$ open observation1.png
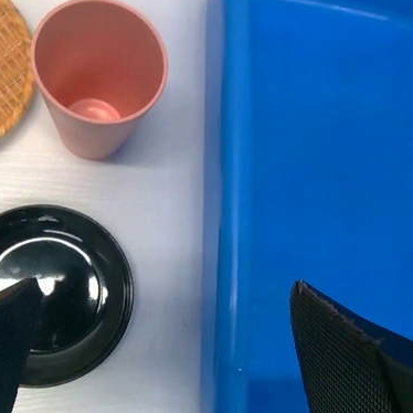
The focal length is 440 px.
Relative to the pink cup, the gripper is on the right.
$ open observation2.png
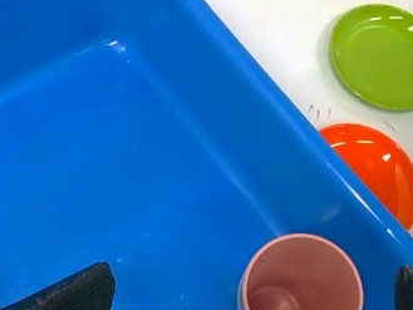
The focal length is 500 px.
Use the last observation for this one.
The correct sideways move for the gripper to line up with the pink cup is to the right.
